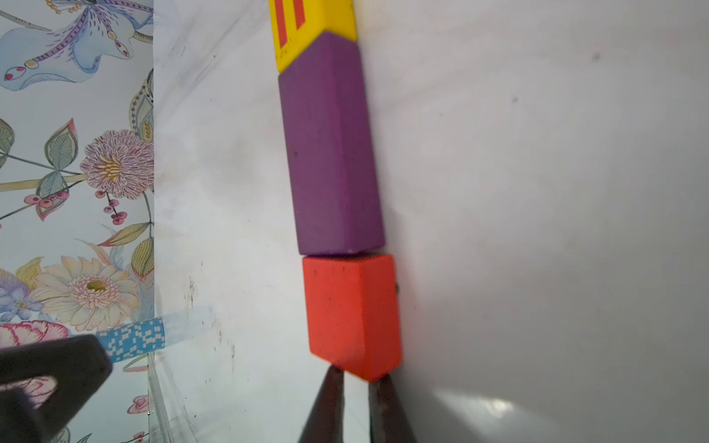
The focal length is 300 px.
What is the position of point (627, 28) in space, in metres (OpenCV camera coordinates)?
(0.043, -0.028, 0.046)

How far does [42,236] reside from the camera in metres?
0.379

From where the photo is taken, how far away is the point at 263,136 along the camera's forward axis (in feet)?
0.466

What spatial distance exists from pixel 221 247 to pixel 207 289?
0.171ft

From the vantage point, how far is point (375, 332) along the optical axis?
82 millimetres

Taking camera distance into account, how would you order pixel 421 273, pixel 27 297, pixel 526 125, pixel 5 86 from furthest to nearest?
pixel 27 297 → pixel 5 86 → pixel 421 273 → pixel 526 125

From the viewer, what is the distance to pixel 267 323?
157 millimetres

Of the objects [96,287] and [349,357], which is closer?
[349,357]

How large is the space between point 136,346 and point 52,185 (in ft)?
0.685

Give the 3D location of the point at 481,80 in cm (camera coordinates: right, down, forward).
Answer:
(2.7, -2.8, 6.3)

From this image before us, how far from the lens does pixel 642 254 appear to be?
4.8cm

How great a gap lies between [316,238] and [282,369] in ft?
0.291

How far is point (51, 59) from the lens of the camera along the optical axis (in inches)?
12.52

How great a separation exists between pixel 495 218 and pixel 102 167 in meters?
0.484

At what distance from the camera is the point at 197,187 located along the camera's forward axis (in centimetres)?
23.0

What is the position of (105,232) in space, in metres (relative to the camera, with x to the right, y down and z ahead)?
(-0.348, 0.014, 0.420)

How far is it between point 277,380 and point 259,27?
161mm

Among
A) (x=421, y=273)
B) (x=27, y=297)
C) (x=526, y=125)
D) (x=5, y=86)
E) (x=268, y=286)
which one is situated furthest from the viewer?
(x=27, y=297)

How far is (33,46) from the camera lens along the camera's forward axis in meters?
0.306

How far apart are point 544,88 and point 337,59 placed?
0.171 feet

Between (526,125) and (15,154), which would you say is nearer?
(526,125)

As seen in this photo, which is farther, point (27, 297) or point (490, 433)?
point (27, 297)

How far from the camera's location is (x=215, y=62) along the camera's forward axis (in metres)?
0.182
